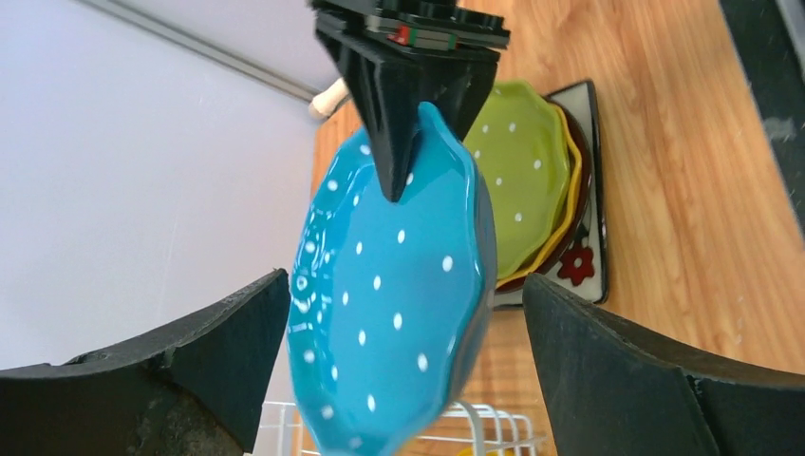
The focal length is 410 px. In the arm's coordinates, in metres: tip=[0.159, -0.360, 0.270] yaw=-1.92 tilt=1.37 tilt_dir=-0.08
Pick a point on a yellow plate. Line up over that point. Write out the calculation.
Yellow plate: pixel (554, 237)
Where the gripper would land: (466, 291)
Error right in the picture ≈ -0.061 m, after correcting for the viewing angle (in raw pixels, the point is right of the landing spot)
Error up in the picture ≈ 0.078 m
Picture right, in the arm's axes = (cos(yaw), sin(yaw)) = (cos(-1.92), sin(-1.92)) = (-0.342, -0.940)
Picture up, in the arm's axes = (-sin(yaw), cos(yaw)) = (0.940, -0.342)
Move = error right * picture right + error up * picture up = -0.061 * (-0.342, -0.940) + 0.078 * (0.940, -0.342) = (0.094, 0.031) m
Goal = tip + move = (0.159, -0.360) + (0.094, 0.031) = (0.253, -0.329) m
Distance to move = sqrt(0.094^2 + 0.031^2) = 0.099 m
Already lined up (within 0.02 m)? 0.099 >= 0.02, so no
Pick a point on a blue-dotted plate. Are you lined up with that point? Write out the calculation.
Blue-dotted plate: pixel (395, 266)
Where the gripper would land: (466, 291)
Error right in the picture ≈ -0.058 m
Error up in the picture ≈ 0.024 m
Picture right, in the arm's axes = (cos(yaw), sin(yaw)) = (cos(-1.92), sin(-1.92)) = (-0.342, -0.940)
Picture up, in the arm's axes = (-sin(yaw), cos(yaw)) = (0.940, -0.342)
Move = error right * picture right + error up * picture up = -0.058 * (-0.342, -0.940) + 0.024 * (0.940, -0.342) = (0.042, 0.046) m
Goal = tip + move = (0.159, -0.360) + (0.042, 0.046) = (0.201, -0.314) m
Distance to move = sqrt(0.042^2 + 0.046^2) = 0.062 m
Lined up (within 0.02 m)? 0.062 >= 0.02, so no
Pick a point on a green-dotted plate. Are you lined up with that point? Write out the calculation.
Green-dotted plate: pixel (515, 140)
Where the gripper would land: (466, 291)
Error right in the picture ≈ -0.082 m, after correcting for the viewing angle (in raw pixels, the point is right of the landing spot)
Error up in the picture ≈ 0.176 m
Picture right, in the arm's axes = (cos(yaw), sin(yaw)) = (cos(-1.92), sin(-1.92)) = (-0.342, -0.940)
Picture up, in the arm's axes = (-sin(yaw), cos(yaw)) = (0.940, -0.342)
Move = error right * picture right + error up * picture up = -0.082 * (-0.342, -0.940) + 0.176 * (0.940, -0.342) = (0.193, 0.017) m
Goal = tip + move = (0.159, -0.360) + (0.193, 0.017) = (0.352, -0.343) m
Distance to move = sqrt(0.193^2 + 0.017^2) = 0.194 m
Lined up (within 0.02 m)? 0.194 >= 0.02, so no
